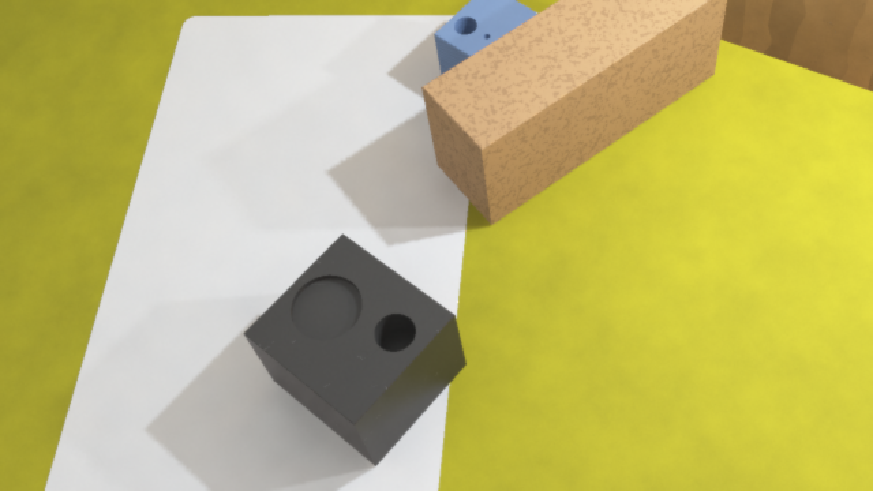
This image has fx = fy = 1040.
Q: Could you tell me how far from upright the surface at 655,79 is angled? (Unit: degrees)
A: 0
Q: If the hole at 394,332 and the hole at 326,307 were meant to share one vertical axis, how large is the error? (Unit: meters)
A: 0.05
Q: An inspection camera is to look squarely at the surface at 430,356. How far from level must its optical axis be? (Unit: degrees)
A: 0
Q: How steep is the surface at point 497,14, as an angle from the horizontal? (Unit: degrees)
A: 0
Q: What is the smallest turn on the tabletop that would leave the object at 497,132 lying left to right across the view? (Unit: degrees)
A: 35
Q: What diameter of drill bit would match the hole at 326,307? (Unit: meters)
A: 0.04
